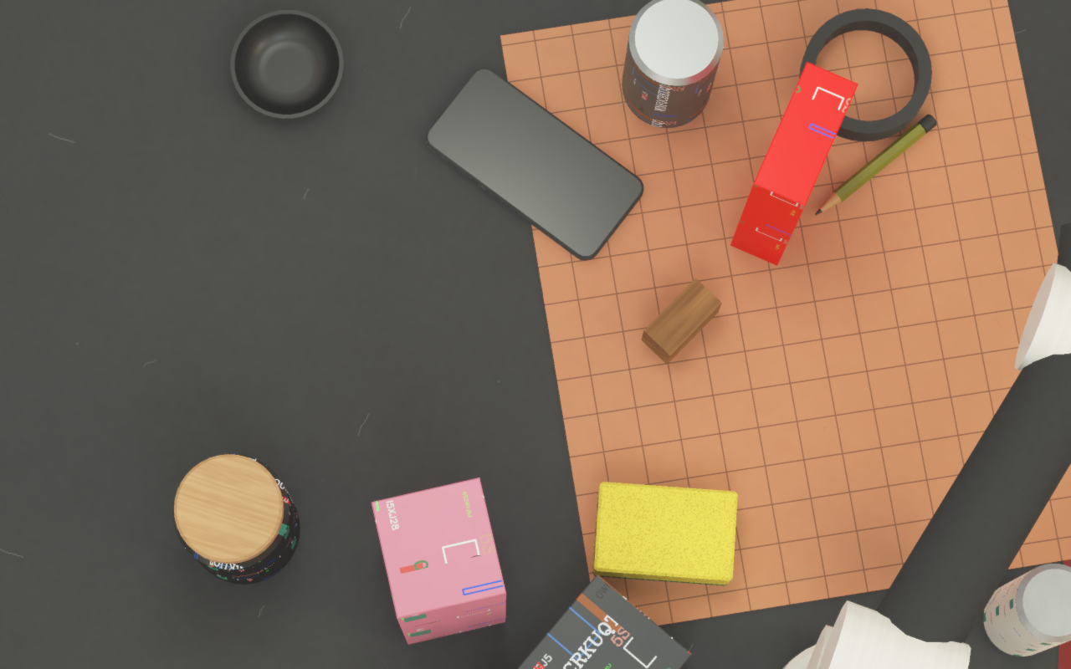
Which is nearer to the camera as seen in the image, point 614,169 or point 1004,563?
point 1004,563

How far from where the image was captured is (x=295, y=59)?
2.04 metres

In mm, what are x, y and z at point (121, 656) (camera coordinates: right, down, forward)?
(-293, 229, 1965)

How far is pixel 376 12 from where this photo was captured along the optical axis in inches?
80.94

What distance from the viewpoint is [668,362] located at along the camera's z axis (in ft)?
6.56

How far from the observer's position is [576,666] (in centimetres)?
190.9

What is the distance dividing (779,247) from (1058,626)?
13.15 inches

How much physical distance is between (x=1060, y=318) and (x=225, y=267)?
24.33 inches

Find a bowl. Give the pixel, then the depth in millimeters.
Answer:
[286,63], 2044 millimeters

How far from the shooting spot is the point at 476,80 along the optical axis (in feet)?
6.68

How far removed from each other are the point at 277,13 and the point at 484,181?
197 mm

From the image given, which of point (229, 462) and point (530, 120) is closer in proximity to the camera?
point (229, 462)

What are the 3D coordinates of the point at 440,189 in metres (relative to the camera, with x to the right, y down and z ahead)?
(-0.070, -0.106, 2.031)

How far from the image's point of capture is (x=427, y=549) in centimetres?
176.2

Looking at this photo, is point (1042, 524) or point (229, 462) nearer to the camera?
point (229, 462)

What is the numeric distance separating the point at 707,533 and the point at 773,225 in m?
0.22

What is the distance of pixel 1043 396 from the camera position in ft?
5.74

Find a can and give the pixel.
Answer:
(1031,611)

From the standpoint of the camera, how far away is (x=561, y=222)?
2018mm
